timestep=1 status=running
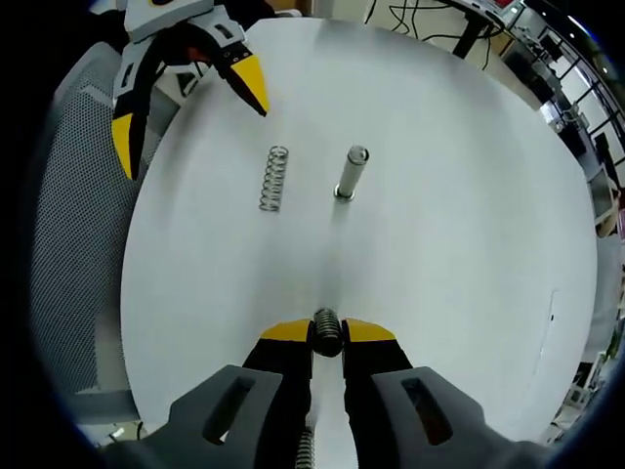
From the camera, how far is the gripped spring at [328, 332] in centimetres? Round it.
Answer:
10 centimetres
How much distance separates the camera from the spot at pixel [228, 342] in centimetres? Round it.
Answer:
13 centimetres
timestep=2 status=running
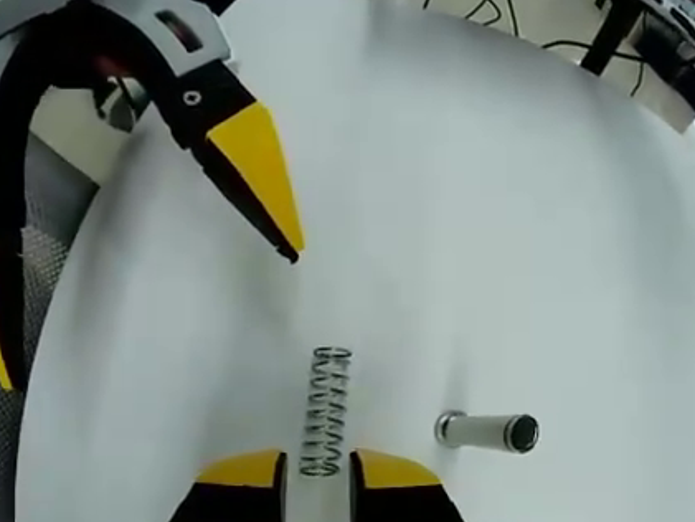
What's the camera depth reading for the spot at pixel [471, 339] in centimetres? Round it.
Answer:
15 centimetres
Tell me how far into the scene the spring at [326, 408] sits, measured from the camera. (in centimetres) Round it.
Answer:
13 centimetres
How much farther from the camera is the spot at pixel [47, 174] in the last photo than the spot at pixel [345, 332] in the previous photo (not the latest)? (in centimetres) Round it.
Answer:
5 centimetres
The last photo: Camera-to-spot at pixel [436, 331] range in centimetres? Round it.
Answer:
15 centimetres
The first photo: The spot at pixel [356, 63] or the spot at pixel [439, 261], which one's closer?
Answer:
The spot at pixel [439, 261]
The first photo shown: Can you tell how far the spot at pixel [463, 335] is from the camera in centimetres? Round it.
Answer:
14 centimetres
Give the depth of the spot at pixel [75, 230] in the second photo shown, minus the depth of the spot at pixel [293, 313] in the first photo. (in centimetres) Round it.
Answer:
2 centimetres
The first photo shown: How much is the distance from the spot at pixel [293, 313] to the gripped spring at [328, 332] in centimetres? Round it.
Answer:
4 centimetres
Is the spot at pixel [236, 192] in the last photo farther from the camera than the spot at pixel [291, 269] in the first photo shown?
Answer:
No
